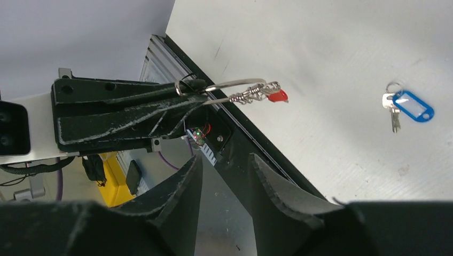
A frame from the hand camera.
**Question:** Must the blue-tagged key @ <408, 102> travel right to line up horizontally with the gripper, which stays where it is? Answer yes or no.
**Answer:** No.

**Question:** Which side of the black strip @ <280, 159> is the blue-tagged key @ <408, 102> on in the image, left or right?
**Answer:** right

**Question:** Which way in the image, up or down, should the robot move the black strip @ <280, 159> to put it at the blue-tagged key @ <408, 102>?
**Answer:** up

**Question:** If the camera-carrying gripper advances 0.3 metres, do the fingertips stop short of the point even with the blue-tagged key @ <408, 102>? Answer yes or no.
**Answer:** No.

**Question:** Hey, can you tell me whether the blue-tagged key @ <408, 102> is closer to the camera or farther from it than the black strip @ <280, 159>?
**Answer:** closer

